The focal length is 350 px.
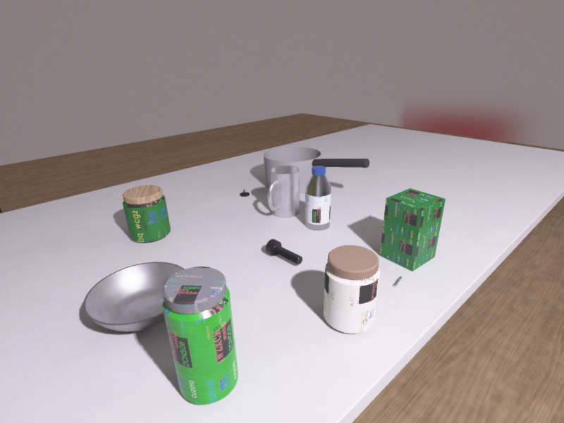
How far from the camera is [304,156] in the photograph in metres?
1.085

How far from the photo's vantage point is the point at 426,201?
597 mm

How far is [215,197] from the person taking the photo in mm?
969

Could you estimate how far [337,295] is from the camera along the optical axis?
462 mm

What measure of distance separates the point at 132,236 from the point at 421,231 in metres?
0.574

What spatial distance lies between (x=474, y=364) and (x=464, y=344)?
3.76 inches

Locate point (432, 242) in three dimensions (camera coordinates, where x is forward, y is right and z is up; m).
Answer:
(0.632, 0.275, -0.056)

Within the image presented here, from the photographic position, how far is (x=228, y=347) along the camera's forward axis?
14.79 inches

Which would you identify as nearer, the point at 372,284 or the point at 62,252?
the point at 372,284

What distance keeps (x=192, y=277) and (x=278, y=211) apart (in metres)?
0.477

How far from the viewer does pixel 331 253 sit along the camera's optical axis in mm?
481

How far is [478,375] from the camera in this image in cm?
123.1

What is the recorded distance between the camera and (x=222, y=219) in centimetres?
83.5

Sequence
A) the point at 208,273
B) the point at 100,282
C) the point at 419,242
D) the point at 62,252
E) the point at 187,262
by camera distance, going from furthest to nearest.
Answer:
1. the point at 62,252
2. the point at 187,262
3. the point at 419,242
4. the point at 100,282
5. the point at 208,273

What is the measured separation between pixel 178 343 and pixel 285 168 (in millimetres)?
564

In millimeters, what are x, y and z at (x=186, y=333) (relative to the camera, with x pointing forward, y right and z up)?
(344, -95, -122)

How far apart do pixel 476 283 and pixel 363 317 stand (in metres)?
0.262

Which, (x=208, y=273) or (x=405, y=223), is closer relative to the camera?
(x=208, y=273)

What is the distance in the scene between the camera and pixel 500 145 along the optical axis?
4.617 ft

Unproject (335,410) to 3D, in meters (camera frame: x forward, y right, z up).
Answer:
(0.382, 0.059, -0.220)

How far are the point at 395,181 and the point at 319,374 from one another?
2.460 feet

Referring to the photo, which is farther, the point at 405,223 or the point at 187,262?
the point at 187,262

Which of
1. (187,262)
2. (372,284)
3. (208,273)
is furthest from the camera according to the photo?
(187,262)
